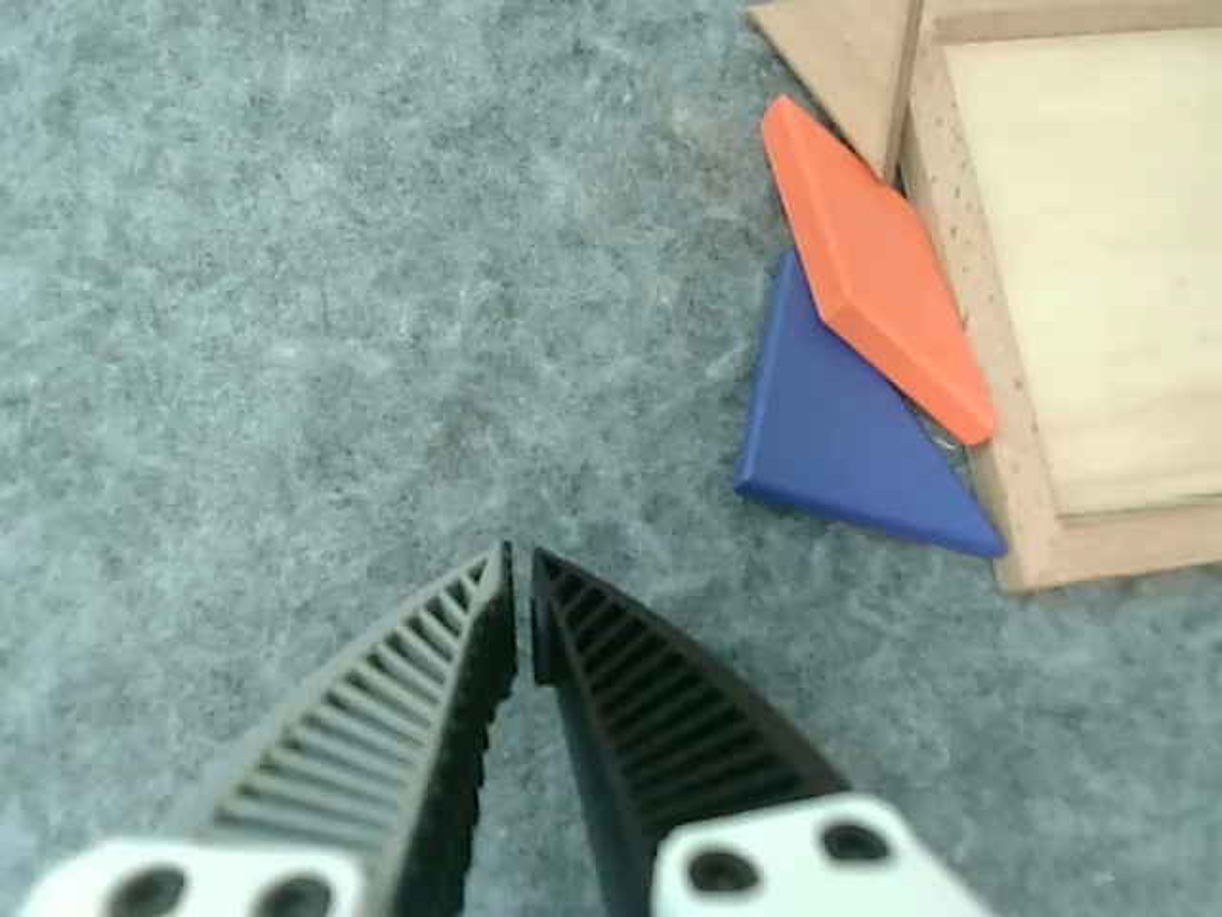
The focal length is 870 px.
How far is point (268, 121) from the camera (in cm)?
15.2
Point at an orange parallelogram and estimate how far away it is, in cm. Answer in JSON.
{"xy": [884, 297], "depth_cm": 14.4}
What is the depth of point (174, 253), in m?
0.146
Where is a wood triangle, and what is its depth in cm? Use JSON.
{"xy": [850, 48], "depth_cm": 16.1}
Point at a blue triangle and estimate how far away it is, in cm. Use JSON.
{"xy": [837, 447], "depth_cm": 14.2}
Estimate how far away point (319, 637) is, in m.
0.136
